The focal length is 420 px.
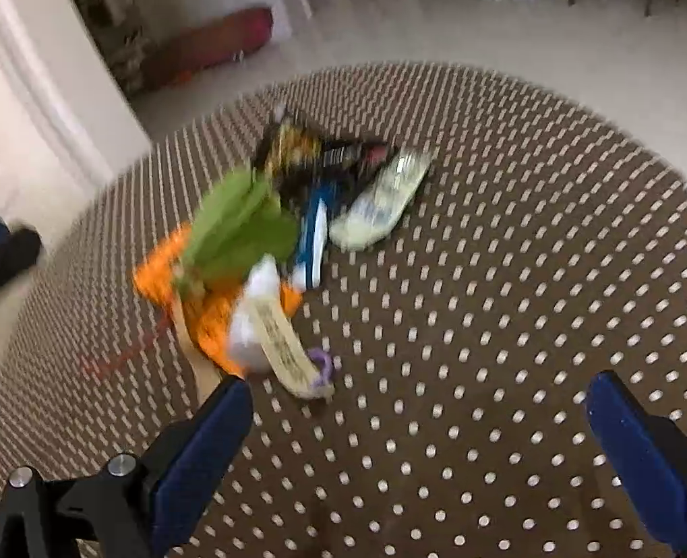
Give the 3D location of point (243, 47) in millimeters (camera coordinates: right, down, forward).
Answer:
(-920, -1903, 3056)

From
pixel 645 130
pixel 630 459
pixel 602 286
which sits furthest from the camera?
pixel 645 130

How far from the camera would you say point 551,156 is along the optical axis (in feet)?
0.782

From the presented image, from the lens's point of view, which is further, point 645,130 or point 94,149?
point 94,149

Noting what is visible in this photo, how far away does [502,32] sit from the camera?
212.7 centimetres

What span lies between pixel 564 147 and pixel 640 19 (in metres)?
2.894

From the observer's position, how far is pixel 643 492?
66mm

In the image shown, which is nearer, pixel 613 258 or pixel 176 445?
pixel 176 445

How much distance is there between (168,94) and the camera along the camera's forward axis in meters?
3.409

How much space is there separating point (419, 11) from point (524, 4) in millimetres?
811

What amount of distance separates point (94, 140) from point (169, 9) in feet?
8.162

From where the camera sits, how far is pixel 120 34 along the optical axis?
3327 millimetres

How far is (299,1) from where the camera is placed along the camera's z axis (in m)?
3.141

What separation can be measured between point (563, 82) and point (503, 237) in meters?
1.939

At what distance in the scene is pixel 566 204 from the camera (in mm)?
213

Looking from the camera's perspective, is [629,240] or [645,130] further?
[645,130]

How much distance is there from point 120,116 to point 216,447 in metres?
2.177

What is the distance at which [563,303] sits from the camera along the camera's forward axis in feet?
0.599

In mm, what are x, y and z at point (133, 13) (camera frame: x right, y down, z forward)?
(-2268, -2582, 3202)

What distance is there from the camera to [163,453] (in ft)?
0.267

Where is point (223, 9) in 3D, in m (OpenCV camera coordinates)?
(-1.193, -2.365, 3.085)

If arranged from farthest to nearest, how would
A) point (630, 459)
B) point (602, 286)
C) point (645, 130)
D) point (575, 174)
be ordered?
point (645, 130) > point (575, 174) > point (602, 286) > point (630, 459)

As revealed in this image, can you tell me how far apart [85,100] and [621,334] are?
2134 millimetres
